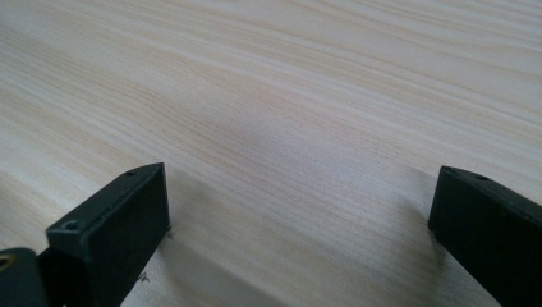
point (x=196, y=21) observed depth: 0.149 m
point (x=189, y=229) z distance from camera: 0.100 m
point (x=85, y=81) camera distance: 0.130 m
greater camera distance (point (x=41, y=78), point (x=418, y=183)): point (x=41, y=78)
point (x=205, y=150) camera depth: 0.114 m
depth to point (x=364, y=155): 0.113 m
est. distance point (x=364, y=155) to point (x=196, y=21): 0.112 m
